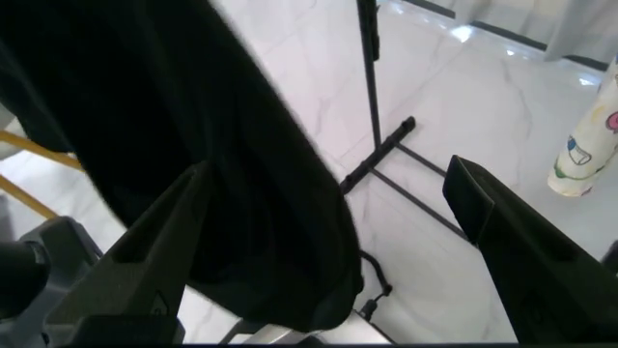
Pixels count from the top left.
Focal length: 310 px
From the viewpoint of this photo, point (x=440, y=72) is 1.34 m away.
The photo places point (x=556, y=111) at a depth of 1.12 m.
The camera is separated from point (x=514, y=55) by 1.28 m.
